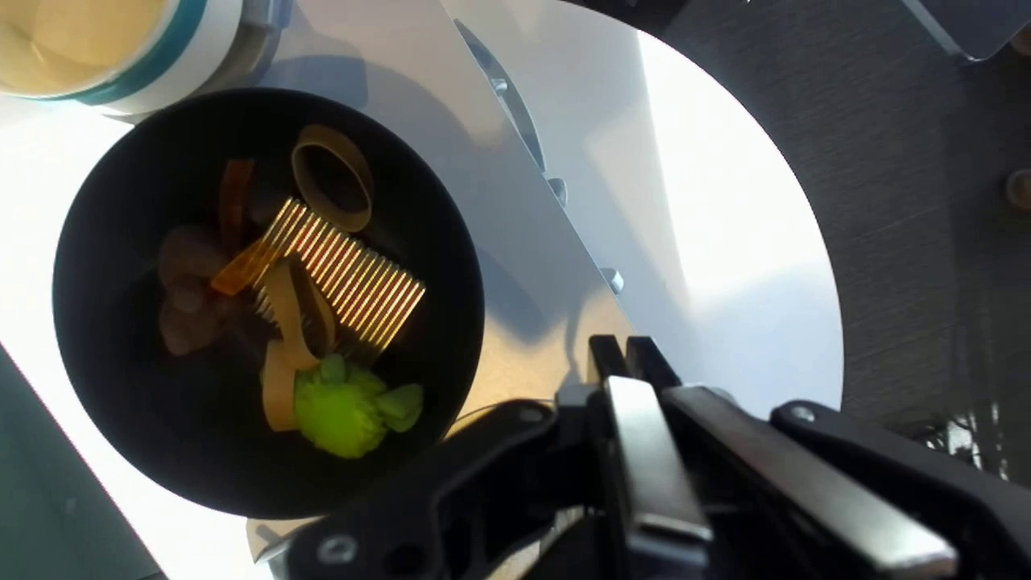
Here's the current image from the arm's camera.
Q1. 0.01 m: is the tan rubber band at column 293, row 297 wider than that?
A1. Yes

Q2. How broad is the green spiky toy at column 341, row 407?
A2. 0.052 m

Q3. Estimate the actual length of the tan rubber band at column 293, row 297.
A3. 0.052 m

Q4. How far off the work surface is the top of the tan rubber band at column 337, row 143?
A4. 0.076 m

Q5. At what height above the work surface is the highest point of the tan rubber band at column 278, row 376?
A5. 0.067 m

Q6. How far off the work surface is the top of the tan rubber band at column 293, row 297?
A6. 0.065 m

